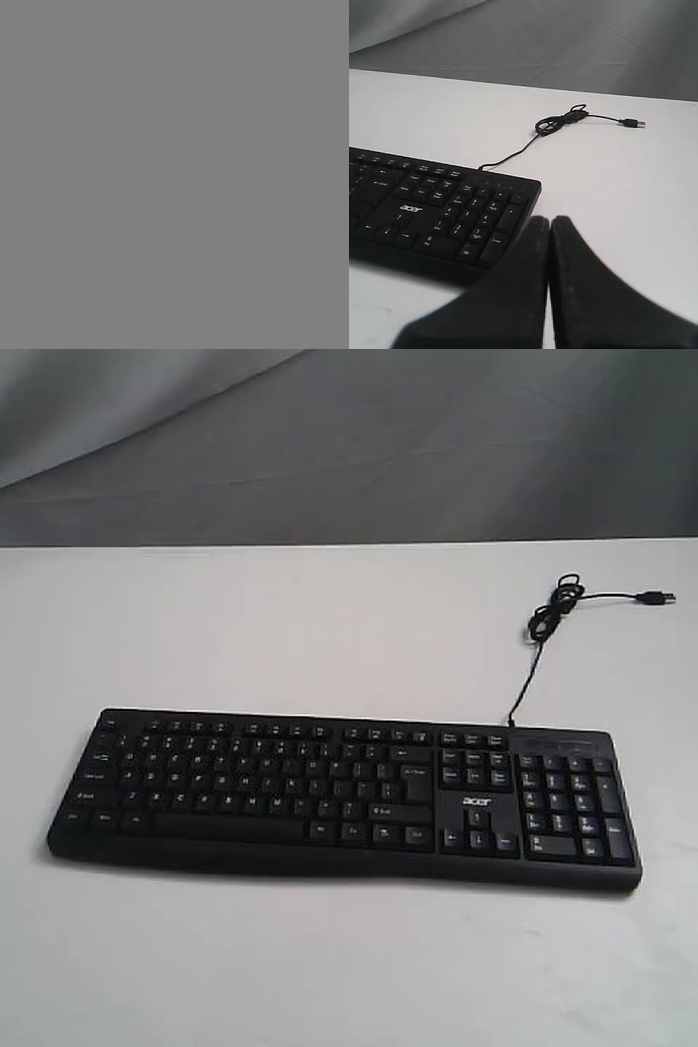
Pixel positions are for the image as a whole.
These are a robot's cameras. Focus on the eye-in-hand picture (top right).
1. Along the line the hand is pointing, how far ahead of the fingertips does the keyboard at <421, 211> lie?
21.5 centimeters.
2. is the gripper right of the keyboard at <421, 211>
Yes.
